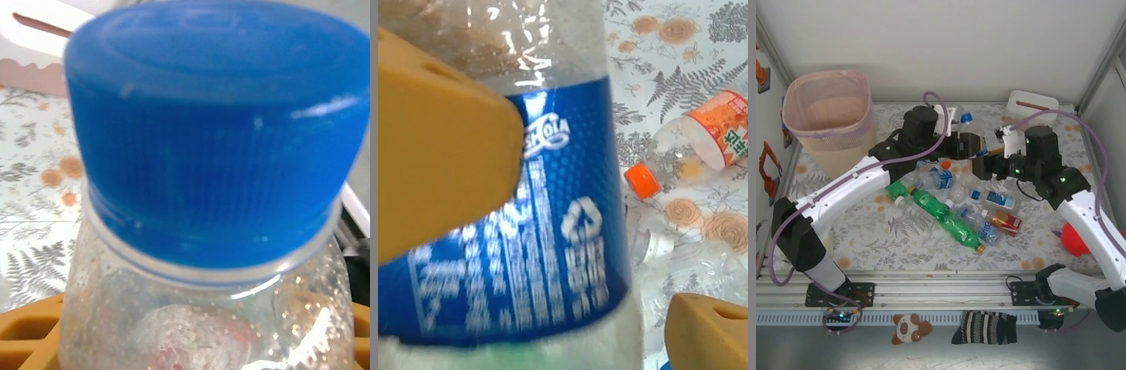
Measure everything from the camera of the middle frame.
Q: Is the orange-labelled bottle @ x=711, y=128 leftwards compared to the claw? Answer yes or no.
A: No
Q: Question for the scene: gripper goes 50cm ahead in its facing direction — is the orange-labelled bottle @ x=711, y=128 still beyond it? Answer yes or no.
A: No
